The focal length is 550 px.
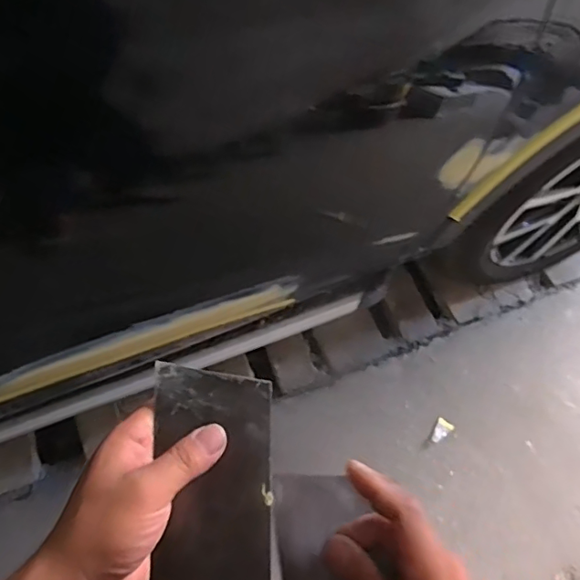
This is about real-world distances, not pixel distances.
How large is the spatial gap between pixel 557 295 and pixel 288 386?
0.793 metres

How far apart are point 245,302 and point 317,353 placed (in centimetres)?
54.0

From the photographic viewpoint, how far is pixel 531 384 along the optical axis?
140.7cm

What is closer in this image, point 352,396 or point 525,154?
point 525,154

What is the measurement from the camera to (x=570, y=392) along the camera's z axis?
4.546ft

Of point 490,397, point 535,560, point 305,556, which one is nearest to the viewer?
point 305,556

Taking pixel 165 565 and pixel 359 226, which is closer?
pixel 165 565

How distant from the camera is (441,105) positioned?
87.4cm

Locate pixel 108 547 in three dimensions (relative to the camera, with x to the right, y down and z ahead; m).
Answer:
(-0.094, 0.134, 0.277)

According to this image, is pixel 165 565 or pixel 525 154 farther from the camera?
pixel 525 154

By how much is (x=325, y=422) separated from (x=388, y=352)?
27.5 cm

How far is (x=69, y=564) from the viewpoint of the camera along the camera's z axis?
0.905ft

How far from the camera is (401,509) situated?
314 mm

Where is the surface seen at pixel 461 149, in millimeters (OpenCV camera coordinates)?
(265, -218, 875)

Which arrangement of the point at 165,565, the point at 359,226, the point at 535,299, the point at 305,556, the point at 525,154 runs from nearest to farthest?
1. the point at 165,565
2. the point at 305,556
3. the point at 525,154
4. the point at 359,226
5. the point at 535,299

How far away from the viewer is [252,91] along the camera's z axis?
874 millimetres

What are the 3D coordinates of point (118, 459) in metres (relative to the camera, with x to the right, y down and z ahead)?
(-0.098, 0.097, 0.306)

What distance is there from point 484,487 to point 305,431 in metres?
0.427

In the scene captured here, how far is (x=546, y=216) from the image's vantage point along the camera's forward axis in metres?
1.310

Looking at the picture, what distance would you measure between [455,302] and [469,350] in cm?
17.7

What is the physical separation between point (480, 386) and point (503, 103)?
2.608 feet

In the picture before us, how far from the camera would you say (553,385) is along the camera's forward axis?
4.585 ft

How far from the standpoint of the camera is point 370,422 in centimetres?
136.2
